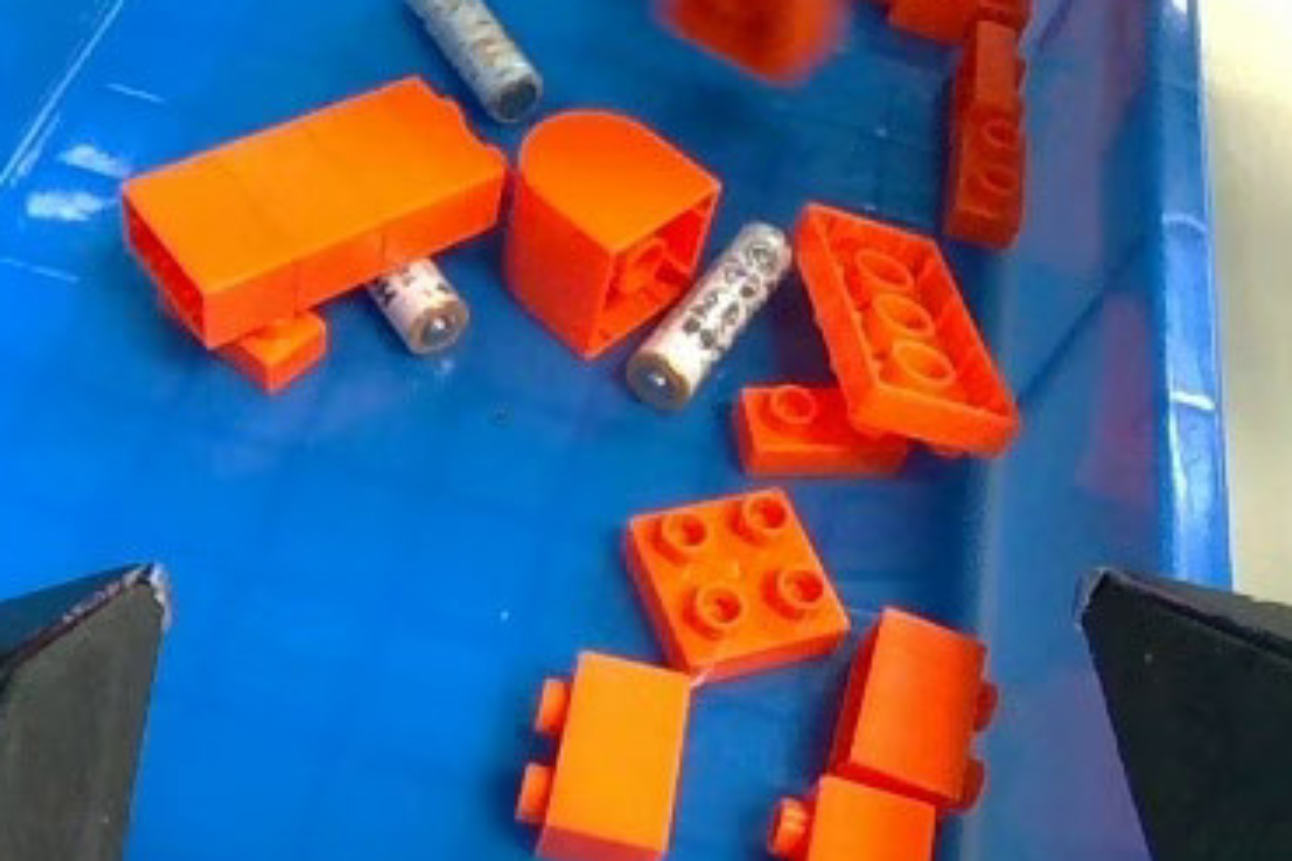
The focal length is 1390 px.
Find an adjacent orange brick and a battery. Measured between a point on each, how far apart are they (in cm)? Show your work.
Adjacent orange brick: at (730, 575), depth ≈ 22.8 cm
Battery: at (691, 341), depth ≈ 24.9 cm
Offset in the image plane ≈ 4.2 cm
Depth offset = 24.9 - 22.8 = 2.1 cm
Distance = √(offset in the image plane² + depth offset²) = √(4.2² + 2.1²) = 4.7 cm
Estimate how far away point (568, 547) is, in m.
0.237
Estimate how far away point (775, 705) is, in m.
0.224
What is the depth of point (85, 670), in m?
0.084
